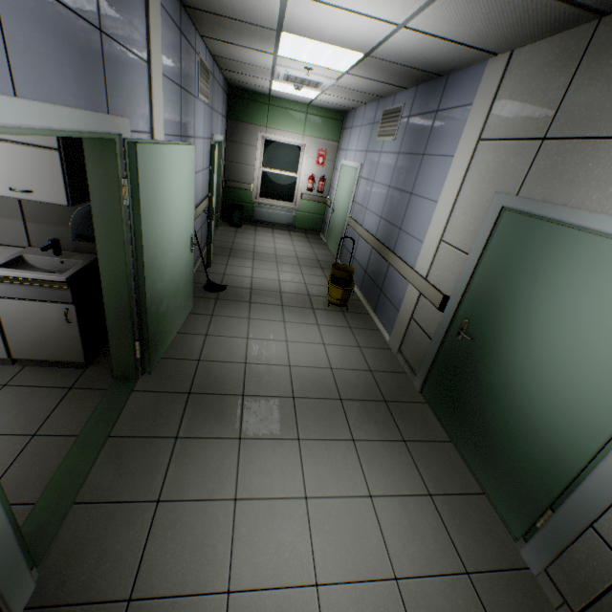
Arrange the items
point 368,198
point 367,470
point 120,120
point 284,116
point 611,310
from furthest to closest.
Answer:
point 284,116 → point 368,198 → point 367,470 → point 120,120 → point 611,310

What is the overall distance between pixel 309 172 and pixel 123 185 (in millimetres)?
7239

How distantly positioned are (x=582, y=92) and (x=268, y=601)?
12.1 feet

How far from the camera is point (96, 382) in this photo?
2.82 meters

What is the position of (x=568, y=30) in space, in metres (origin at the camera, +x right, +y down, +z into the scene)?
(1.88, -1.98, 2.19)

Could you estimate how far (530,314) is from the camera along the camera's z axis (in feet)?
7.39

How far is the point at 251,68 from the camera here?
5211 mm

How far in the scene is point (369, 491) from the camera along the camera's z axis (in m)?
2.34

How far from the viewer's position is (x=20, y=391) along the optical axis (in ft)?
8.48

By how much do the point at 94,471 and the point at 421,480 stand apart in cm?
246

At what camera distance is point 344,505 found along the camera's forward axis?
2219 mm

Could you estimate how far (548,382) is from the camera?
6.80 ft

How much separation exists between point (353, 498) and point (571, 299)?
2.03 metres

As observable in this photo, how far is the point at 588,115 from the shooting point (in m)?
2.00

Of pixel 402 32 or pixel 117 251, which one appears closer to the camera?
pixel 117 251

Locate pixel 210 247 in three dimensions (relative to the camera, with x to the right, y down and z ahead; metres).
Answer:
(-1.68, -1.04, 5.42)

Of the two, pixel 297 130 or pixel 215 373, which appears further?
pixel 297 130

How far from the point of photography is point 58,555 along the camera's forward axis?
1.70 m

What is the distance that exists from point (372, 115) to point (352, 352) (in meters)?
4.84

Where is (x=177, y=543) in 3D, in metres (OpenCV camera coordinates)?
(-0.77, 1.43, 1.84)

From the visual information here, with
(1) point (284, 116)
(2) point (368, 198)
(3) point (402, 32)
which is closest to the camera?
(3) point (402, 32)

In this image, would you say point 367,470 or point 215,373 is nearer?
point 367,470

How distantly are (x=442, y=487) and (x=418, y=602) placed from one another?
2.86 ft
